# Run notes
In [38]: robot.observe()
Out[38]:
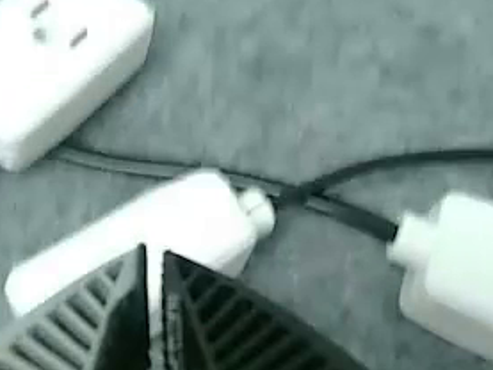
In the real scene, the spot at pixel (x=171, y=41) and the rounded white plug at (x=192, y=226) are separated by 5.2 centimeters, point to point.
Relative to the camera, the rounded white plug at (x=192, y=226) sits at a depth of 13.9 centimeters.
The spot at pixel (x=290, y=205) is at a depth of 16.4 centimeters.
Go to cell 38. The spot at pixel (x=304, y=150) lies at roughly 17.4 centimeters from the camera.
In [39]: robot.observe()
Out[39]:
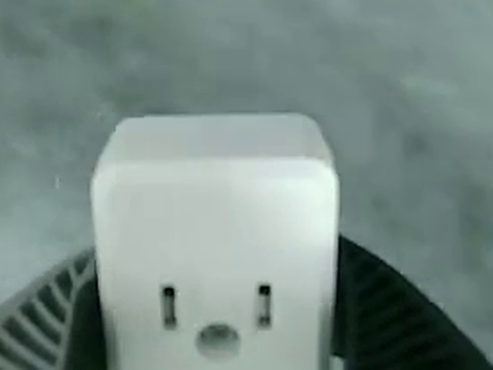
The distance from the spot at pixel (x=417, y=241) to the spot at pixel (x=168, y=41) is 6.7 centimeters.
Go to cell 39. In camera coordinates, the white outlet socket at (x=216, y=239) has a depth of 10.5 centimeters.
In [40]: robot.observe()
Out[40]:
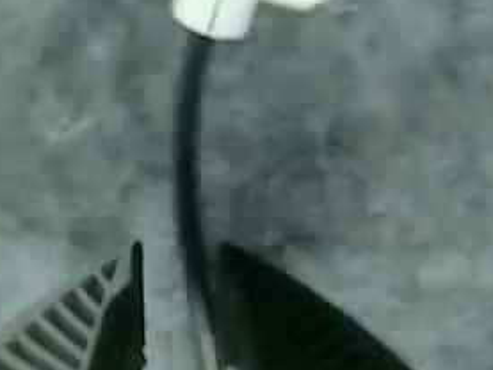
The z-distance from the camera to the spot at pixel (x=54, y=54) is 11.0 centimeters.
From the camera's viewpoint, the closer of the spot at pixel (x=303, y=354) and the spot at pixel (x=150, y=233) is the spot at pixel (x=303, y=354).
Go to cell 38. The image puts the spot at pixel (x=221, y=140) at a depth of 17.0 centimeters.
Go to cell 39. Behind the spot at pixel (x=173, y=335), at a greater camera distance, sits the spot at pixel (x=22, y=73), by 3.3 centimeters.
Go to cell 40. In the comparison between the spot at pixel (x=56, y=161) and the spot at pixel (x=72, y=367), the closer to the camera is the spot at pixel (x=72, y=367).
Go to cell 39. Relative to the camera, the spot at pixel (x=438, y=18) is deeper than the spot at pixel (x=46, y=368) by 4.8 centimeters.
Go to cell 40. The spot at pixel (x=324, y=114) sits 11.4 centimeters from the camera.
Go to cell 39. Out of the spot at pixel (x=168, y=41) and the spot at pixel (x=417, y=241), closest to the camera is the spot at pixel (x=168, y=41).
